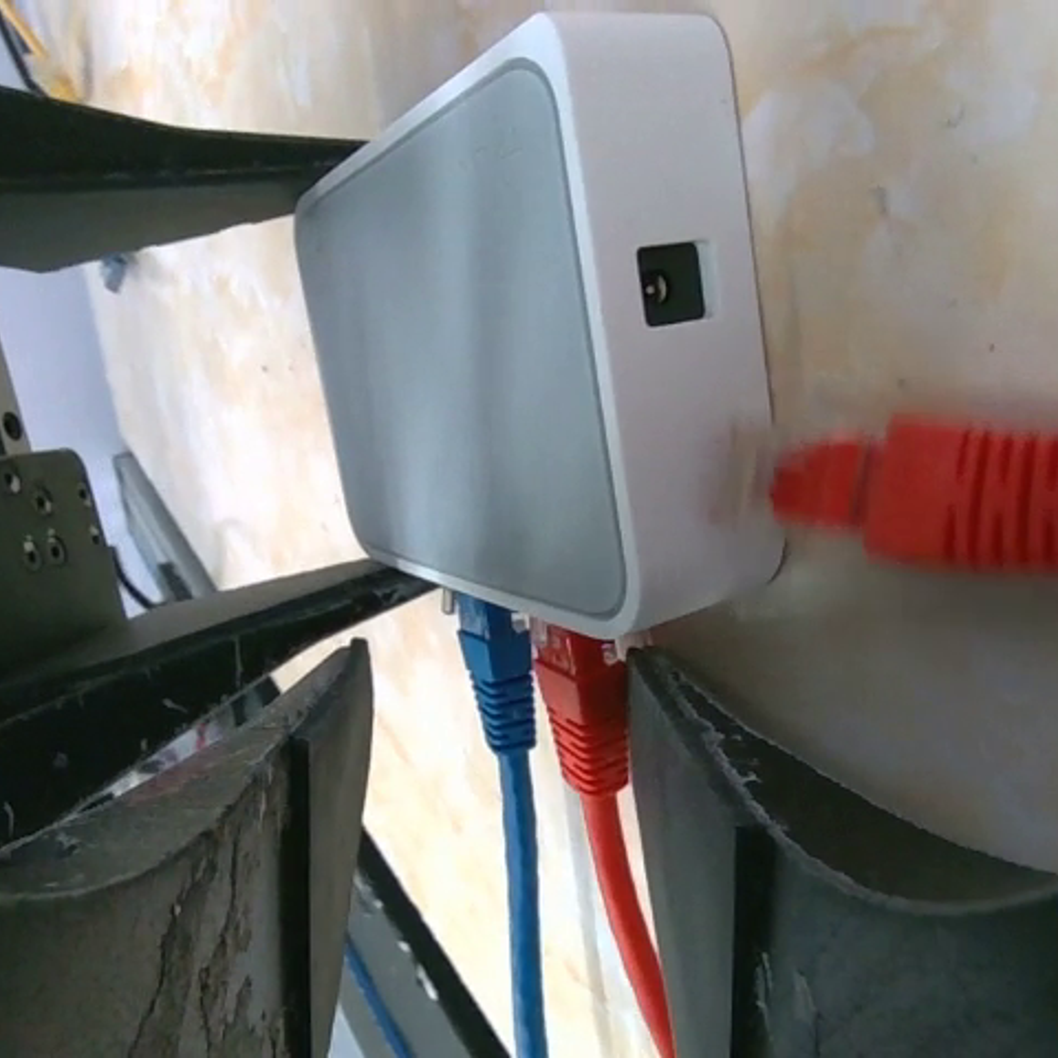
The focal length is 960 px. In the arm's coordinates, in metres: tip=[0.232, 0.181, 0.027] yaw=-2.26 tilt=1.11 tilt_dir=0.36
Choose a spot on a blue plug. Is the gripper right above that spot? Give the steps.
Blue plug: pixel (492, 655)
Spot straight below the gripper: (534, 657)
Offset right in the image: about -0.012 m
Offset up in the image: about -0.006 m
Image right, in the arm's axes = (cos(yaw), sin(yaw)) = (cos(-2.26), sin(-2.26)) = (-0.636, -0.772)
Image up, in the arm's axes = (-sin(yaw), cos(yaw)) = (0.772, -0.636)
Move = offset right * image right + offset up * image up = -0.012 * (-0.636, -0.772) + (-0.006) * (0.772, -0.636) = (0.003, 0.013) m
Goal = tip + move = (0.232, 0.181) + (0.003, 0.013) = (0.235, 0.194) m
Length of the move = sqrt(0.003^2 + 0.013^2) = 0.013 m
Lined up (within 0.02 m)? 0.013 < 0.02, so yes
